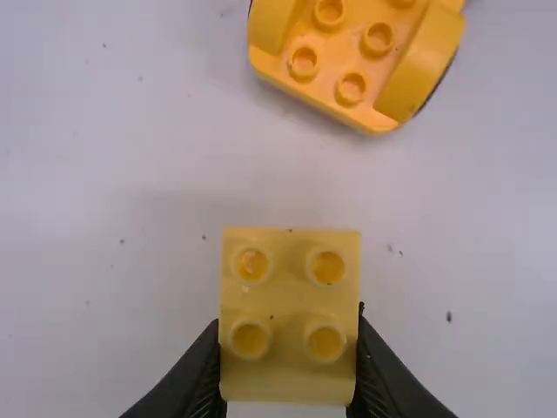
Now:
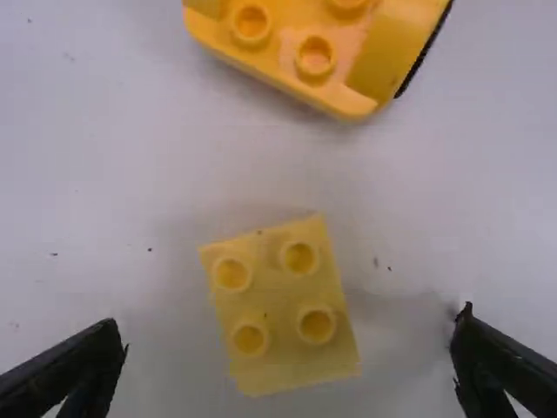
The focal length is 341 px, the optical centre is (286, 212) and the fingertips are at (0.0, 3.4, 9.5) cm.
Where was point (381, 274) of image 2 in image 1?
[394, 259]
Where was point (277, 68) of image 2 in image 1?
[321, 94]
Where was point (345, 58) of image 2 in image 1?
[375, 88]
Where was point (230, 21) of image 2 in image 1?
[286, 57]
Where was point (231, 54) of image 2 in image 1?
[285, 82]
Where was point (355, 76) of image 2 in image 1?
[382, 102]
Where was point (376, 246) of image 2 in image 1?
[390, 235]
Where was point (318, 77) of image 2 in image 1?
[354, 103]
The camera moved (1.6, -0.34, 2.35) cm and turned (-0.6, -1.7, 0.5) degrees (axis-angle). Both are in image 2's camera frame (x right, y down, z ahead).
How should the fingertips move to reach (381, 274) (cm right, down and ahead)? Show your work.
In image 1: (394, 259)
Lens distortion: small
Corrected for the turn = (394, 259) rotated by (0.6, 1.7, -0.5) degrees = (405, 255)
Shift in x = 405 − 381 = 24 px
Pixels from centre = 405 − 286 = 119 px
Depth = (focal length × move right − pixels from centre × move ahead) ÷ shift = (341 × 1.6 − 119 × 2.35) ÷ 24 = (545.6 − 279.65) ÷ 24 = 265.95 ÷ 24 = 11.1 cm
Right of the camera = (x − centre x) × depth ÷ focal length = (381 − 286) × 11.1 ÷ 341 = 3.1 cm
Down from the camera = (y − centre y) × depth ÷ focal length = (274 − 212) × 11.1 ÷ 341 = 2.0 cm
Offset = (right, down, depth) − fingertips = (3.1, 2.0, 11.1) − (0.0, 3.4, 9.5) = (3.1, -1.4, 1.6) cm
Between the fingers? no
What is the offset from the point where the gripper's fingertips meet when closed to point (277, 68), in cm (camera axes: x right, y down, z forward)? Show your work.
In image 1: (321, 94)
Lens distortion: small
Corrected for the turn = (321, 94) rotated by (0.6, 1.7, -0.5) degrees = (330, 89)
Shift in x = 330 − 277 = 53 px
Pixels from centre = 330 − 286 = 44 px
Depth = (focal length × move right − pixels from centre × move ahead) ÷ shift = (341 × 1.6 − 44 × 2.35) ÷ 53 = (545.6 − 103.4) ÷ 53 = 442.2 ÷ 53 = 8.3 cm
Right of the camera = (x − centre x) × depth ÷ focal length = (277 − 286) × 8.3 ÷ 341 = -0.2 cm
Down from the camera = (y − centre y) × depth ÷ focal length = (68 − 212) × 8.3 ÷ 341 = -3.5 cm
Offset = (right, down, depth) − fingertips = (-0.2, -3.5, 8.3) − (0.0, 3.4, 9.5) = (-0.2, -6.9, -1.2) cm
Between the fingers? no
